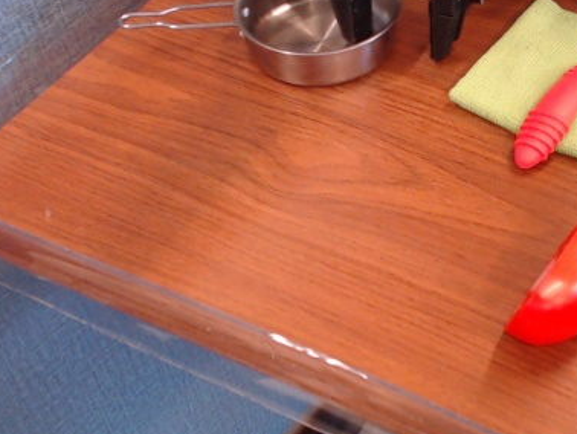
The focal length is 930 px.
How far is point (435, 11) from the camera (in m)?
0.518
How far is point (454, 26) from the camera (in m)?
0.523
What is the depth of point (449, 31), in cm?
52.4
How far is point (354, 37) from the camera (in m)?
0.554
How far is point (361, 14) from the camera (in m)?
0.556
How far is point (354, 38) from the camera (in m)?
0.554
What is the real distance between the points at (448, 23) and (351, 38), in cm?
6.4
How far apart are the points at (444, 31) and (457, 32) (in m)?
0.027
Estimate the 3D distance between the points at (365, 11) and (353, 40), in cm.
2.3
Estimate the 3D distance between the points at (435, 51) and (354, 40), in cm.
5.2
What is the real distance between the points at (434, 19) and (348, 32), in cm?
5.7
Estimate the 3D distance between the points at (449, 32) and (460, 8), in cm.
1.5
